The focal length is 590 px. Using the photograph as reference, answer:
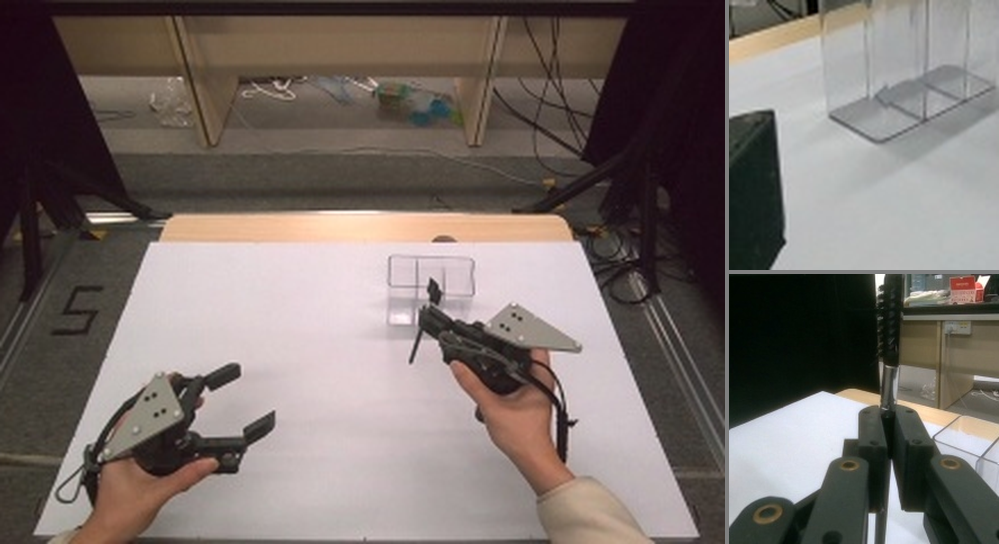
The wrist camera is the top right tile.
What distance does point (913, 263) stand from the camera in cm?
29.4

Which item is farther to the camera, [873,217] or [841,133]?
[841,133]

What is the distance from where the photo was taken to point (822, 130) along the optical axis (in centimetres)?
41.0

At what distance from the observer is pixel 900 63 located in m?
0.37

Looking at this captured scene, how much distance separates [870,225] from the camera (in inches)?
12.65

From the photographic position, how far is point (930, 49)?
1.261 feet

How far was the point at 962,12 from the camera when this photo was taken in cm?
38.9

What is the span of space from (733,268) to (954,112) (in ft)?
1.16

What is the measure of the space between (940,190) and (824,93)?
0.15 meters

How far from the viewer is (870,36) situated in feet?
1.18

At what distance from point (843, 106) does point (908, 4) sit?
0.289 ft

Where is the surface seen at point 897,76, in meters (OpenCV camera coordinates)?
(0.023, -0.037, 0.375)

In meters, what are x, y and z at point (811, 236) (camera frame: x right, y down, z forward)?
(-0.026, 0.053, 0.317)

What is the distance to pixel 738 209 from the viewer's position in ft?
0.28

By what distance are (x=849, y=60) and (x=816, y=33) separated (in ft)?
0.84

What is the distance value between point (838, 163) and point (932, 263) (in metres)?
0.11

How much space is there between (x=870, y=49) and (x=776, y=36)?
11.04 inches

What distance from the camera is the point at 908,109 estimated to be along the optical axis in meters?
0.40

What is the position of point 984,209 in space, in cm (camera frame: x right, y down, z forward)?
(6.8, 4.2, 32.8)
